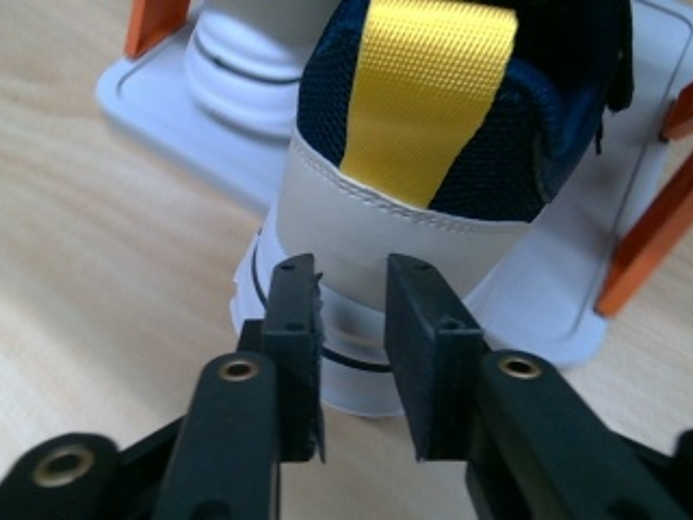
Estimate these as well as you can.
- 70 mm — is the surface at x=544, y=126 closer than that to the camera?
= no
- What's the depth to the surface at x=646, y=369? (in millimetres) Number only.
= 185
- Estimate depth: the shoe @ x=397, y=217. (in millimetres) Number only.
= 97
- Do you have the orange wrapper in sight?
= no
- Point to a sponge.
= not in the image
